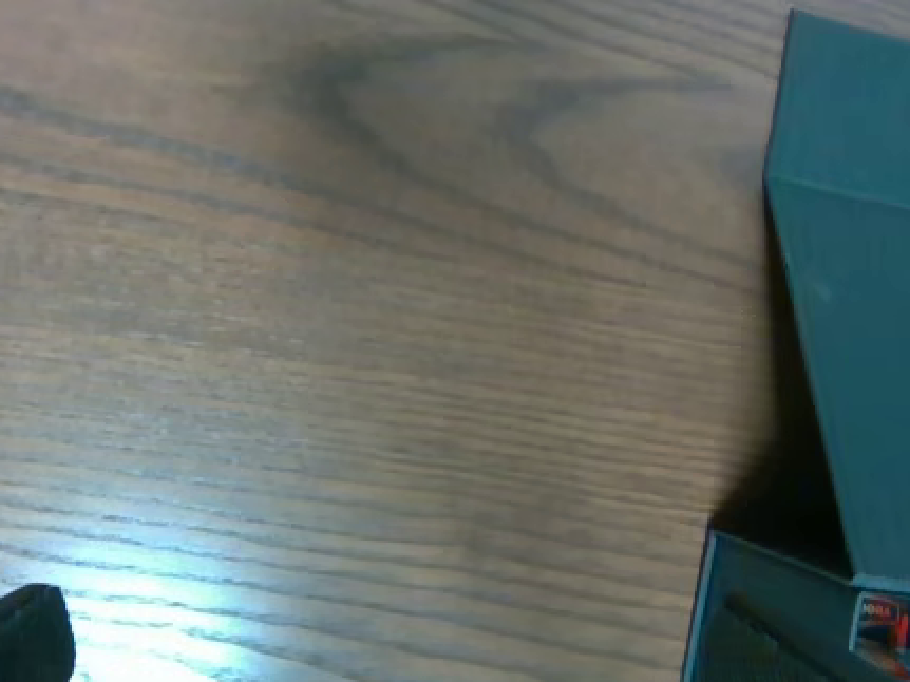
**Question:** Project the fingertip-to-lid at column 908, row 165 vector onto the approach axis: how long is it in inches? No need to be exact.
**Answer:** 10

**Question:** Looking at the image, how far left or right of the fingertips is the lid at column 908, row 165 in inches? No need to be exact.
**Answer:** right 10

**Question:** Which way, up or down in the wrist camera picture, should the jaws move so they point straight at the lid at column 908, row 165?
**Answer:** up

